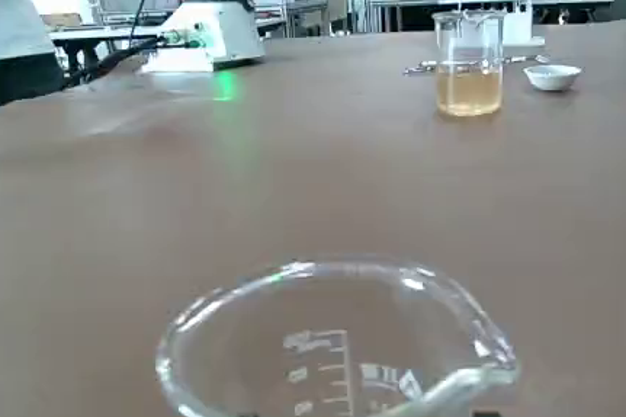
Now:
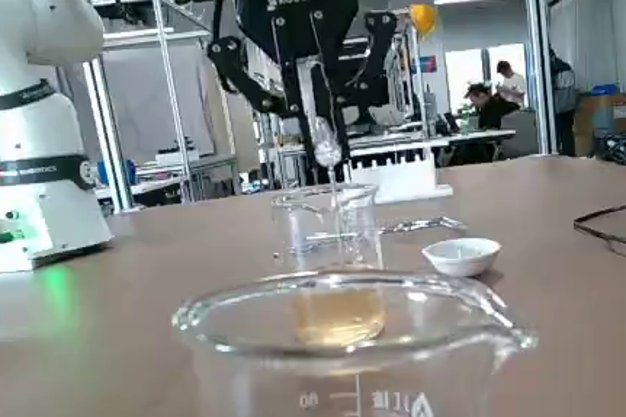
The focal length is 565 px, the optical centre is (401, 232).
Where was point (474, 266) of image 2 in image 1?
[558, 82]
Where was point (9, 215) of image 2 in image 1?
[196, 26]
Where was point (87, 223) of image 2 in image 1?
[249, 39]
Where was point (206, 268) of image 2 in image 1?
[353, 77]
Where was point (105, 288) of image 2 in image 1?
[282, 83]
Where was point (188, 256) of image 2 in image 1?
[332, 70]
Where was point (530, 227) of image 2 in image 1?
[607, 69]
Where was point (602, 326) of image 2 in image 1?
out of view
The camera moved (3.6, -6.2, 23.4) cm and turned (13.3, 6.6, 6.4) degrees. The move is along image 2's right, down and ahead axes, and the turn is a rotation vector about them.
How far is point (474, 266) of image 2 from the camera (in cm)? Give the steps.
Match in image 1: (558, 82)
Lens distortion: small
Without the rotation = (558, 82) rotated by (-13.3, -6.6, -6.4) degrees = (476, 206)
Shift in y = 206 − 266 = -60 px
Pixels from centre = 206 − 232 = -26 px
Depth = (focal length × move down − pixels from centre × move ahead) / shift = (565 × (-6.2) − (-26) × 23.4) / (-60) = (-3503 − (-608.4)) / (-60) = -2894.6 / (-60) = 48.2 cm
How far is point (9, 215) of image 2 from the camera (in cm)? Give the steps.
Match in image 1: (196, 26)
Lens distortion: small
Without the rotation = (196, 26) rotated by (-13.3, -6.6, -6.4) degrees = (117, 186)
Shift in x = 117 − 9 = 108 px
Pixels from centre = 117 − 401 = -284 px
Depth = (focal length × move right − pixels from centre × move ahead) / shift = (565 × 3.6 − (-284) × 23.4) / 108 = (2034 − (-6645.6)) / 108 = 8679.6 / 108 = 80.4 cm
